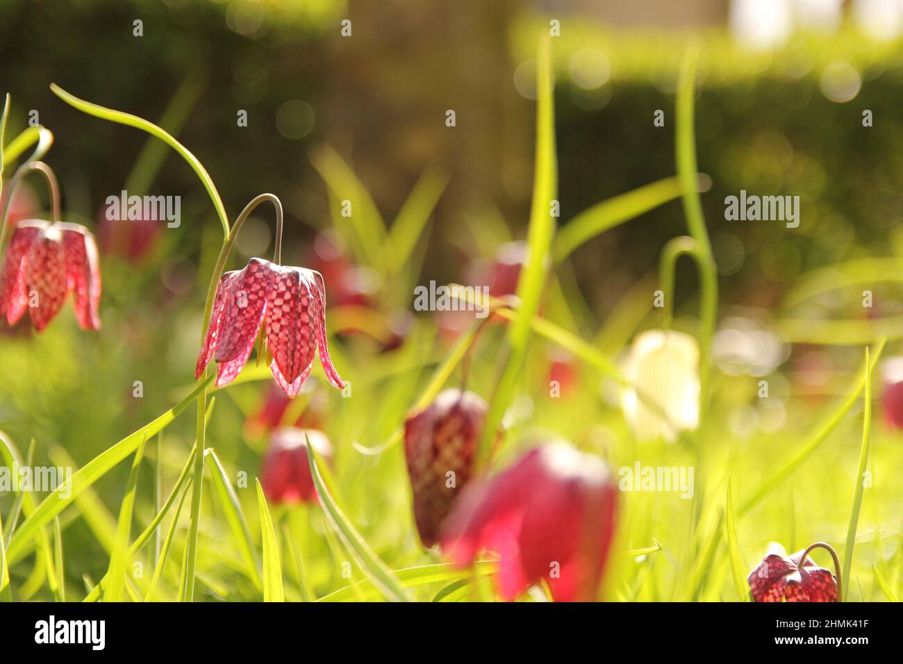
(1) Width of the nodding flower bell @ (269, 312) greater than 70 millimeters? True or false?
Solution: False.
(2) Width of the snake's head fritillary flower @ (539, 522) greater than 70 millimeters? True or false?
Solution: False.
(3) Tell me the width of the curved green stem @ (203, 392) in the real world.
Solution: 3 millimeters.
(4) How long does the nodding flower bell @ (269, 312) measure from end to end?
Solution: 56 millimeters.
(5) Is the snake's head fritillary flower @ (539, 522) nearer to the camera than the blade of grass in sunlight @ (535, 259), or the other way round?
Solution: The snake's head fritillary flower.
